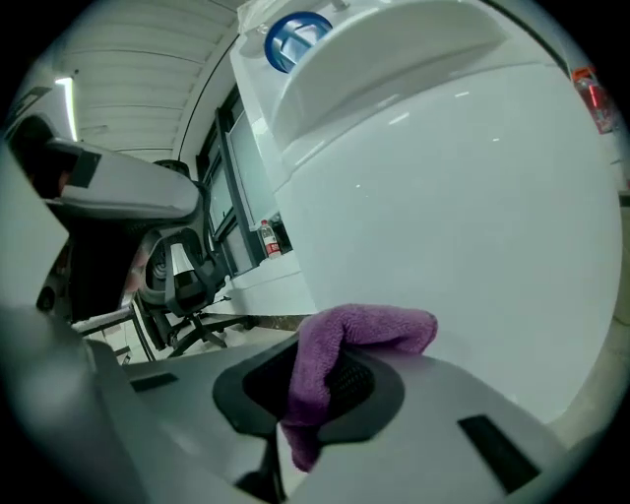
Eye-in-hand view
Taking depth into account, what's the distance between the surface at (236, 246) and the surface at (388, 211)? Round it. Write numbers in words. Answer: Seventy-four inches
Which is closer to the camera if you compare the cloth at (369, 327) and the surface at (236, 246)? Answer: The cloth at (369, 327)
Estimate depth: the surface at (339, 292). Round it. Write numbers in words. Answer: Five inches
Taking 1.8 inches as the threshold, is the surface at (388, 211) beyond it from the camera? Answer: Yes
If you measured straight from the cloth at (369, 327) to the surface at (360, 177) with a ruler, what would you get? Round it. Write numbers in words. Answer: Three inches
